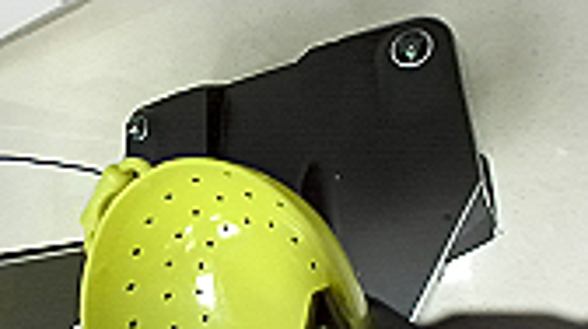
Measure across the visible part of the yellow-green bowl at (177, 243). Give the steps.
True size ~ 11.6 cm
Endpoints: (85, 243), (337, 243)
Apparent size = 337 - 85 = 252 px
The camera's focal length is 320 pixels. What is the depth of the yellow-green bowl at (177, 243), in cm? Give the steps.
Depth = focal length * true size / apparent size = 320 * 11.6 / 252 = 14.7 cm
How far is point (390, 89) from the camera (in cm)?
43.8
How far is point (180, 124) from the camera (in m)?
0.620
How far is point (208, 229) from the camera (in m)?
0.157
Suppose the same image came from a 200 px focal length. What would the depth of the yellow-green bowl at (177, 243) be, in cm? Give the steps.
Depth = focal length * true size / apparent size = 200 * 11.6 / 252 = 9.2 cm
